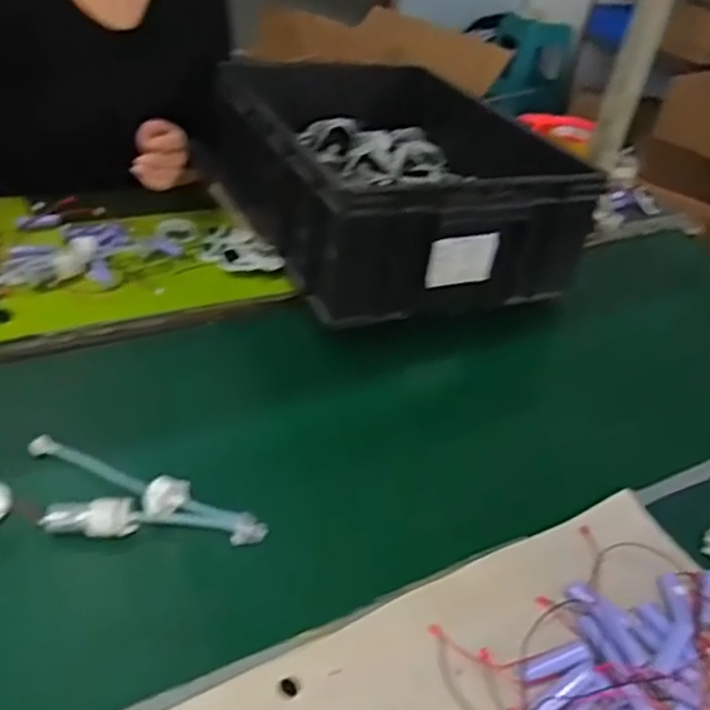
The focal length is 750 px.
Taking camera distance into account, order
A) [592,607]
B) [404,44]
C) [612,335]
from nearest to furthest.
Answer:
[592,607], [612,335], [404,44]

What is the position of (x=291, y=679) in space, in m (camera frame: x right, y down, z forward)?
(-0.042, 0.214, 0.497)

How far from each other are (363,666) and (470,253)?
508 mm

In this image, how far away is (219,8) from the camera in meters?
1.114

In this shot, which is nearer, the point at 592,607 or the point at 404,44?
the point at 592,607

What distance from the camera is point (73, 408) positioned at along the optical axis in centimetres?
96.4

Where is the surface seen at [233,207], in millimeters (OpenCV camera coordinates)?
(-179, -219, 1095)

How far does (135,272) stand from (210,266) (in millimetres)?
91

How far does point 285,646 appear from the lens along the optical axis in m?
0.520

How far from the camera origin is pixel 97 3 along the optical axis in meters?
1.004

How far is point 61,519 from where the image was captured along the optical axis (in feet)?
1.845

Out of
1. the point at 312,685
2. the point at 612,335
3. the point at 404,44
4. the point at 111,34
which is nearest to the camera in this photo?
the point at 312,685

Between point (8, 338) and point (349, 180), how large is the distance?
1.899 feet

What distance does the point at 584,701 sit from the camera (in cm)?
50.7

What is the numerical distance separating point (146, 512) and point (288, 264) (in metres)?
0.437

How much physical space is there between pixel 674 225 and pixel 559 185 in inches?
21.16

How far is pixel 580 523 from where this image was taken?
650 millimetres

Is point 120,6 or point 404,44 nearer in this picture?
point 120,6

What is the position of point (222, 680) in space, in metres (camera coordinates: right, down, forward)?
(-0.087, 0.213, 0.491)

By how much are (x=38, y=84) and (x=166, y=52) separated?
0.585ft

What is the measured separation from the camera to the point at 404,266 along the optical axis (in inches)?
33.87

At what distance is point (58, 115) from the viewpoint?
1.012 meters
